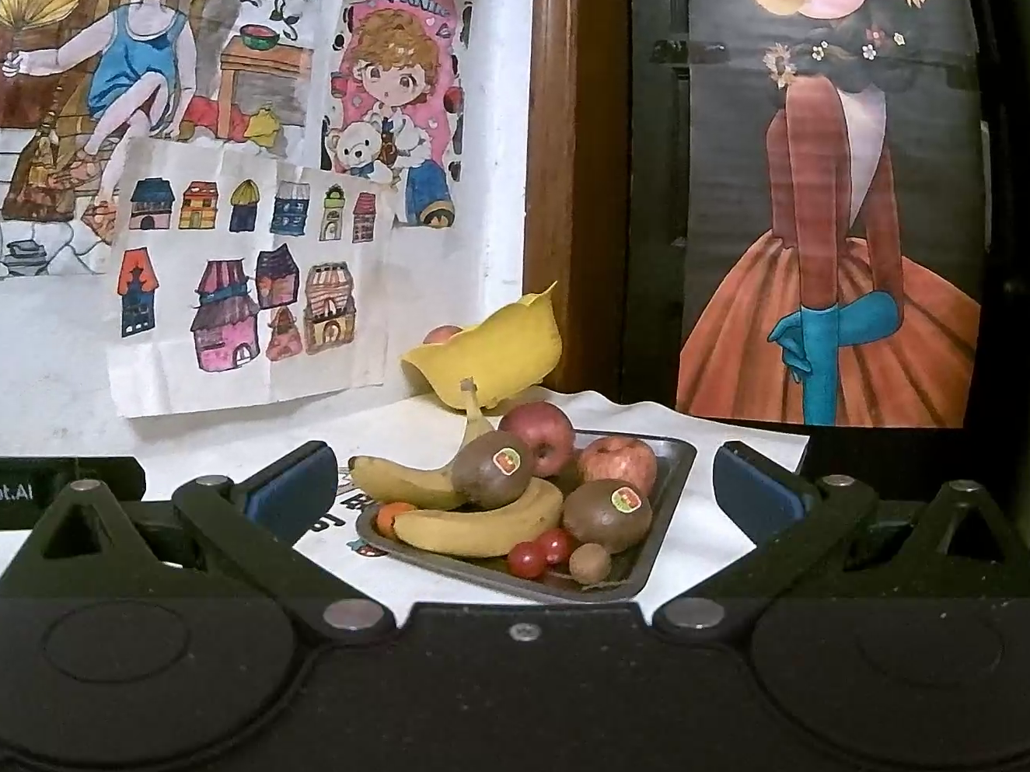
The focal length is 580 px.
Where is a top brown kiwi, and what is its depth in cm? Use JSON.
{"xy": [490, 470], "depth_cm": 41.1}
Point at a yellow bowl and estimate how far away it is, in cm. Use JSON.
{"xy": [508, 354], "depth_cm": 67.2}
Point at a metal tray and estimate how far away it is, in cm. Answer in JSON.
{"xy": [633, 565], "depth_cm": 34.4}
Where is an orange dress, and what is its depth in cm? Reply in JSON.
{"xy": [905, 379], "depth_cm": 91.3}
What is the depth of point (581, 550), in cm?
34.1
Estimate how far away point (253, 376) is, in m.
0.56
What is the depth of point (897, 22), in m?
0.85
